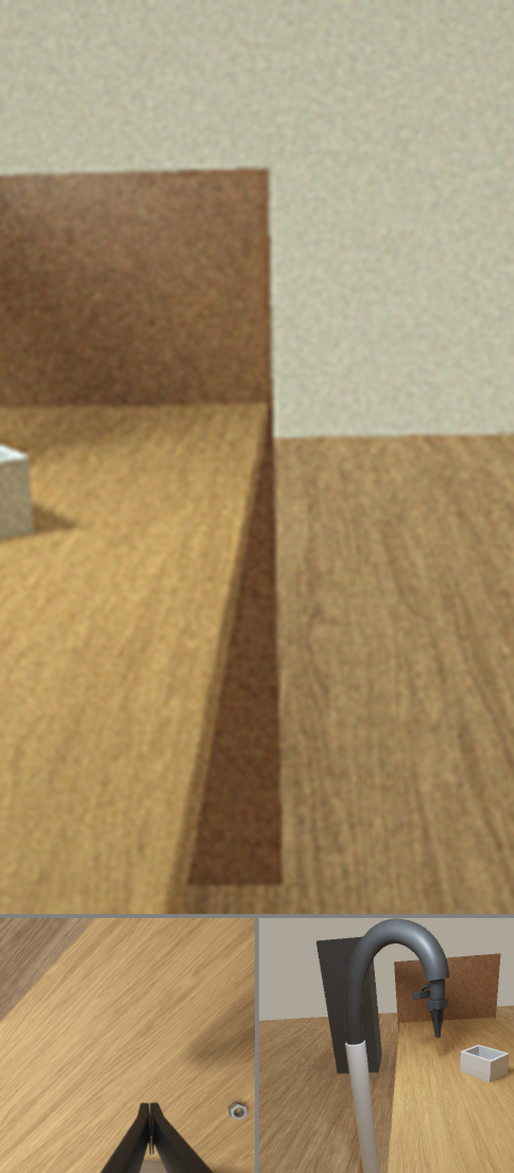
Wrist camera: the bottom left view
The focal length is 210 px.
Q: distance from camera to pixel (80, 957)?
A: 21.4 cm
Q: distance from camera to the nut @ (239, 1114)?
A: 22.1 cm
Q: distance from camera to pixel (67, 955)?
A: 21.5 cm
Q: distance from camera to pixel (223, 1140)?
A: 23.1 cm
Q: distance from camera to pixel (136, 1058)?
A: 22.5 cm
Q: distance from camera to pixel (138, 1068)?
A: 22.6 cm
